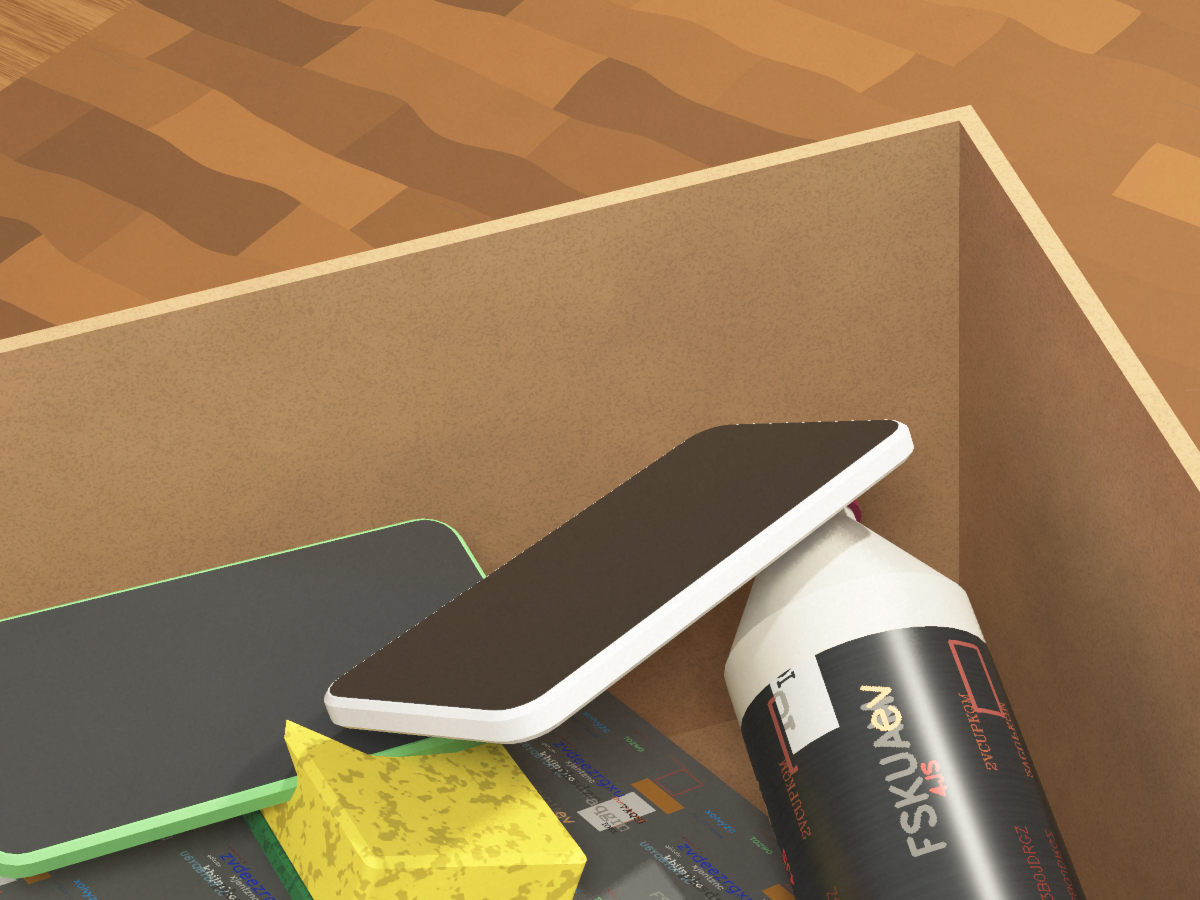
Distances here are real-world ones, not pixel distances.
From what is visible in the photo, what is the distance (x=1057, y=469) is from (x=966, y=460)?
0.087 meters

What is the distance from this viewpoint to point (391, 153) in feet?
3.452

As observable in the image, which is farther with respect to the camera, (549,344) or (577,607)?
(549,344)

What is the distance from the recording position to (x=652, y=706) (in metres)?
0.791

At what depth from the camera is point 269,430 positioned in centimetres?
67.5

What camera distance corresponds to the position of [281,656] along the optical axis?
2.046ft

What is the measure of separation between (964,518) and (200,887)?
27.2cm

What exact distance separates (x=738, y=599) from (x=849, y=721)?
0.174 metres

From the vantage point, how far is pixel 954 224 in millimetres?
690

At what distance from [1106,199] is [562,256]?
38.7cm

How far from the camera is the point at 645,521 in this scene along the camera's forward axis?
2.042 ft

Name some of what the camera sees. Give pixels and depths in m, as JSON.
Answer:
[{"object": "bottle", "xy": [886, 732], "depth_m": 0.592}]

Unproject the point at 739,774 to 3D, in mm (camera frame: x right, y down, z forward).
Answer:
(44, 103, 789)

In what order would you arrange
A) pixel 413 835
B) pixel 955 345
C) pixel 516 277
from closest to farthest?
pixel 413 835, pixel 516 277, pixel 955 345

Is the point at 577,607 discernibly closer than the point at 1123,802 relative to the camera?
Yes

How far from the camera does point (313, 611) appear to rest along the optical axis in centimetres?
63.6

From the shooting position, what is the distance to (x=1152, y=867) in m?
0.664

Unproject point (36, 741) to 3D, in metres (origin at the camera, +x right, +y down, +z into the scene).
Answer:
(-0.134, 0.069, 0.591)
